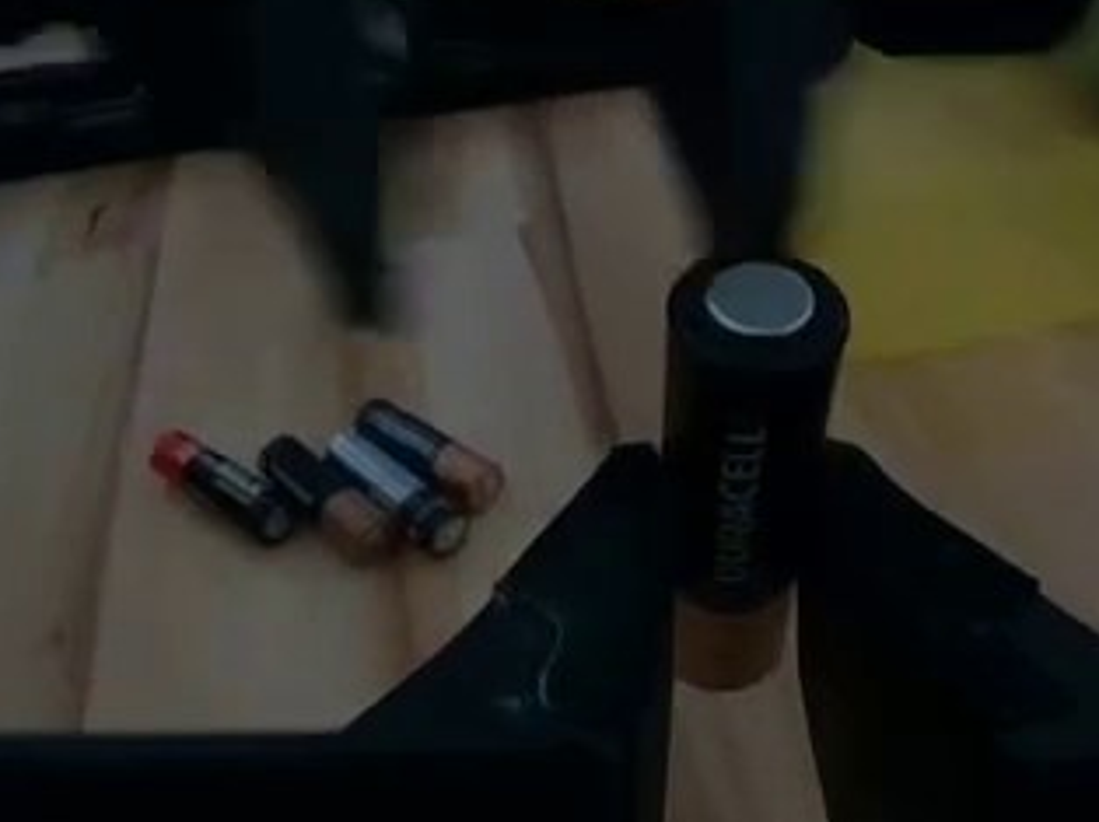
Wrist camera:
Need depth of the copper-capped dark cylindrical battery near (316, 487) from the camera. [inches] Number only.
12.1
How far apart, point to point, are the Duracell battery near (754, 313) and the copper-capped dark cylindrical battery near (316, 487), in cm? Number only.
24.2
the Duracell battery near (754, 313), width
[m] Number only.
0.013
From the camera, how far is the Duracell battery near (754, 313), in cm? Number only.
8.7
